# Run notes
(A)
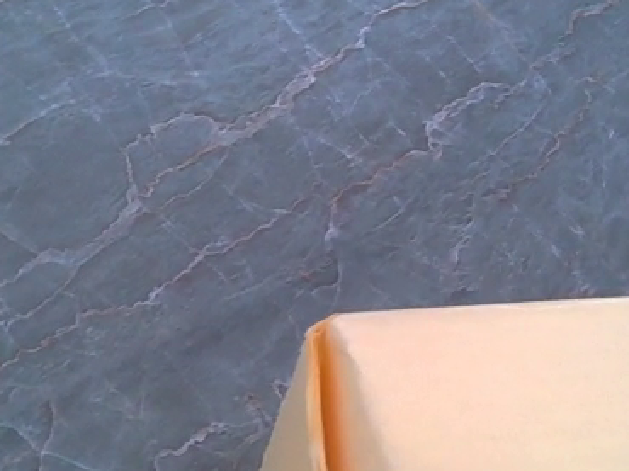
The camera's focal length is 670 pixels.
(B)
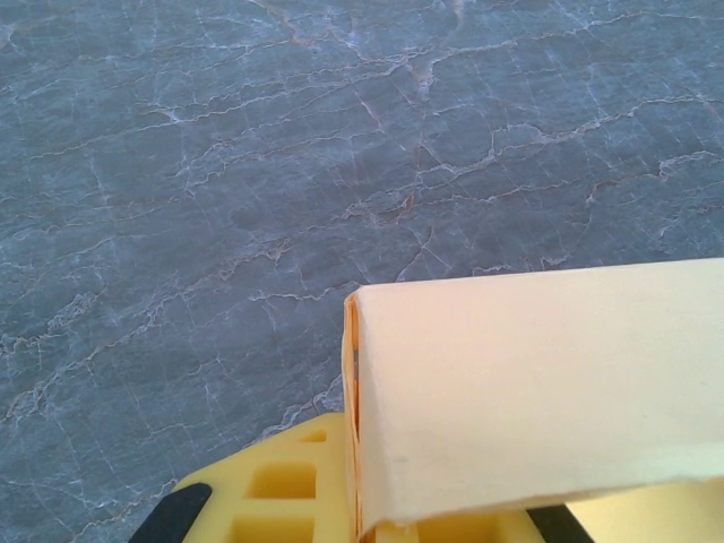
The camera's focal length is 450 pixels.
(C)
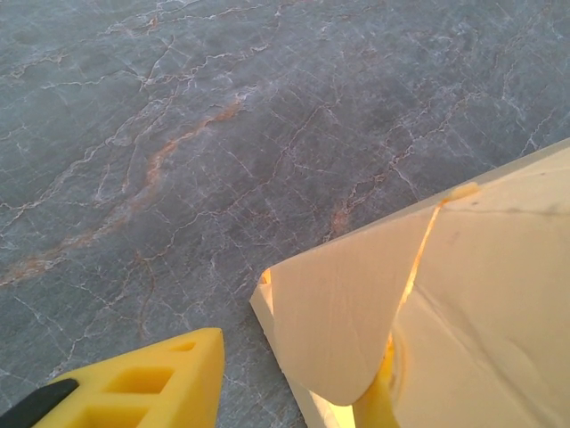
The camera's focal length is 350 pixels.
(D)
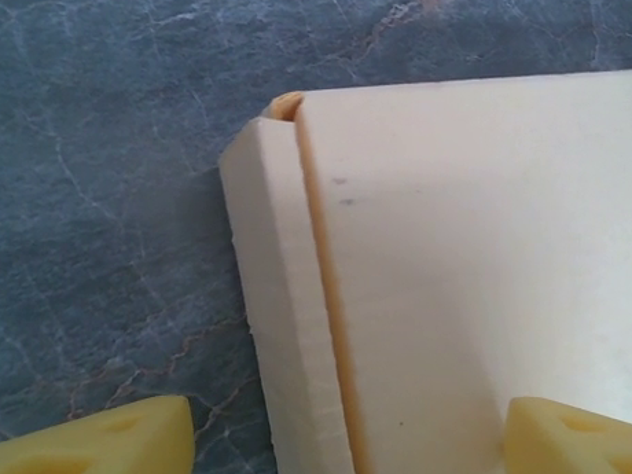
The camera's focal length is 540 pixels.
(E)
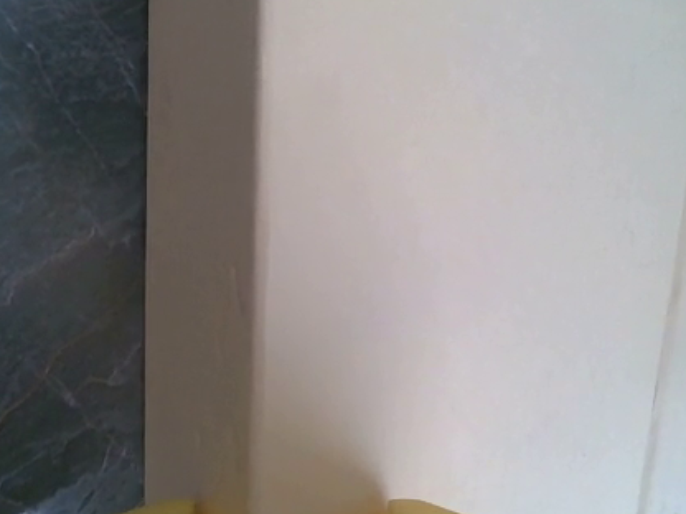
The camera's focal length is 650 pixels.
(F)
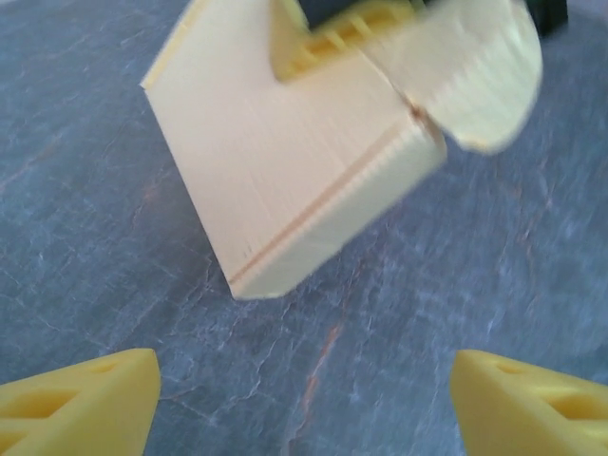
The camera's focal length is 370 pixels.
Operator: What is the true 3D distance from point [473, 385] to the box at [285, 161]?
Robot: 10.3cm
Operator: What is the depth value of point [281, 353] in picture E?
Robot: 8.1cm
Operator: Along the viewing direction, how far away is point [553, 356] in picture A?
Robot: 8.8cm
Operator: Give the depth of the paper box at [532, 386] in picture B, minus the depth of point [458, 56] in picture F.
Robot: -5.5cm
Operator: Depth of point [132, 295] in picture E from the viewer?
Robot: 10.5cm
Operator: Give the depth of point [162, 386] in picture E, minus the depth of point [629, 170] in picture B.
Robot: -13.7cm
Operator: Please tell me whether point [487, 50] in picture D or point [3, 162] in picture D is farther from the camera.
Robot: point [487, 50] in picture D
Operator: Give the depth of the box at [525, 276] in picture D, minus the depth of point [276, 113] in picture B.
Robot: -13.3cm
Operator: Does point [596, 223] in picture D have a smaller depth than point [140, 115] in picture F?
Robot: yes
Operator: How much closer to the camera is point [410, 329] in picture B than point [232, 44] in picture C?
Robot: 18.3cm
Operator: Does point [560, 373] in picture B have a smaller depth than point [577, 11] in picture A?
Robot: yes
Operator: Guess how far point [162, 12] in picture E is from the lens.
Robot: 9.8cm
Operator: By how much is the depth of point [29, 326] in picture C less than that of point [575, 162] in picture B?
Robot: 8.0cm
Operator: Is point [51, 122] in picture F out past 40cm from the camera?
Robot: no
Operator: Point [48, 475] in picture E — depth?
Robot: 9.7cm
